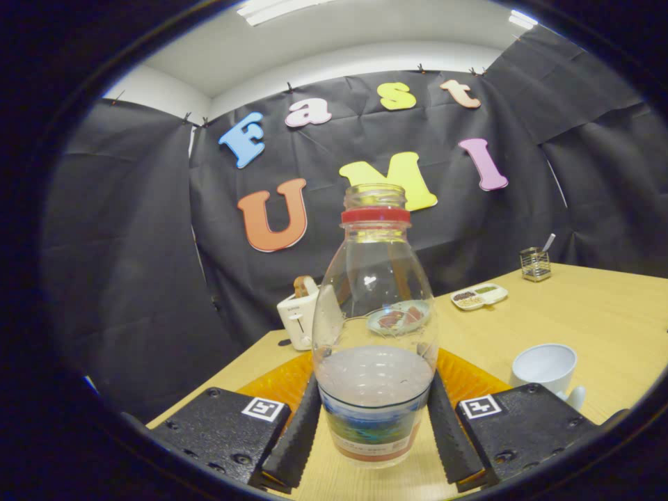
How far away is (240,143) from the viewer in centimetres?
96.6

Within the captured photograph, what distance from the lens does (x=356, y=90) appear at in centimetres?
88.5

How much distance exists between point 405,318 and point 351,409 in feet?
0.177

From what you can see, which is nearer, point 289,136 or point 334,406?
point 334,406

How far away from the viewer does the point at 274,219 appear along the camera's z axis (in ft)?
2.977

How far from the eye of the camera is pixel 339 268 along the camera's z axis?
96mm

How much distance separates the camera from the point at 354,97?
0.885 m

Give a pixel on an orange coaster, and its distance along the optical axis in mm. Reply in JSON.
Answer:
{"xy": [470, 379], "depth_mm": 73}

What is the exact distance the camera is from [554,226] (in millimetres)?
658

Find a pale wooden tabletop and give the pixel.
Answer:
[588, 313]

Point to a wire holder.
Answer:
(536, 264)

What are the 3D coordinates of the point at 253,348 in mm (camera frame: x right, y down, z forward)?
(-289, 376, 660)

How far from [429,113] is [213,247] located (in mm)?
1244

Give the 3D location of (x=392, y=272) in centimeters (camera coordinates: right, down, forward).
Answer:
(2.3, 1.0, 8.7)

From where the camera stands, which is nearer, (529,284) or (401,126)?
(529,284)

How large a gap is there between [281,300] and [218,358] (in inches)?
17.53

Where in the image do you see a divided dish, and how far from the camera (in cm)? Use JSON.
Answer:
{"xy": [479, 296], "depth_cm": 56.1}

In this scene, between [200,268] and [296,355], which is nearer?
[296,355]

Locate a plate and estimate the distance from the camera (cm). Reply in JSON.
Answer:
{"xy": [396, 319], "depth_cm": 8.0}

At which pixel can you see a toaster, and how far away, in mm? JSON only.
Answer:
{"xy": [299, 316], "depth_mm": 561}

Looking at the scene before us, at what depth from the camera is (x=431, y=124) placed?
2.664 feet

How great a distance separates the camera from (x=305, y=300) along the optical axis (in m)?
0.575

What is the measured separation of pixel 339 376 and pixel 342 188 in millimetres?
865
